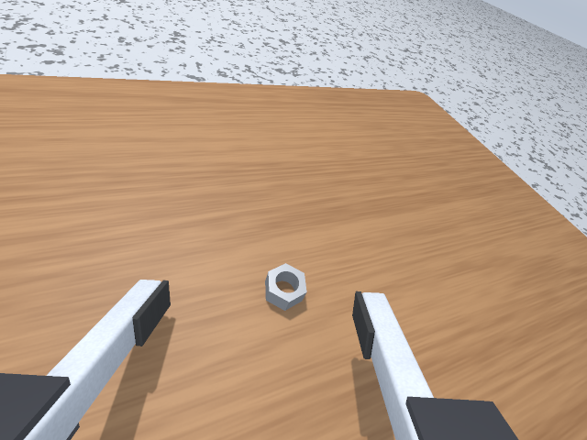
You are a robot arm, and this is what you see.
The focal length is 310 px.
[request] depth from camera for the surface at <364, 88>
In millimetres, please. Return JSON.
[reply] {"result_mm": 304}
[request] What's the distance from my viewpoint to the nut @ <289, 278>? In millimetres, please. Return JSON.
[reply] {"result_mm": 139}
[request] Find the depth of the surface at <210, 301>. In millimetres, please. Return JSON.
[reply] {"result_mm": 128}
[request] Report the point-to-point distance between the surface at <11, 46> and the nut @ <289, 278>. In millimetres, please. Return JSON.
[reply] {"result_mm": 250}
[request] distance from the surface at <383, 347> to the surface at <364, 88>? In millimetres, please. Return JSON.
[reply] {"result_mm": 277}
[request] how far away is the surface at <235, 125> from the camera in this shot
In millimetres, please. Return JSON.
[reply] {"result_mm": 212}
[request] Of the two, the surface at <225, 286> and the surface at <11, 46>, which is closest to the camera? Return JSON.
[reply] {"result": "surface at <225, 286>"}
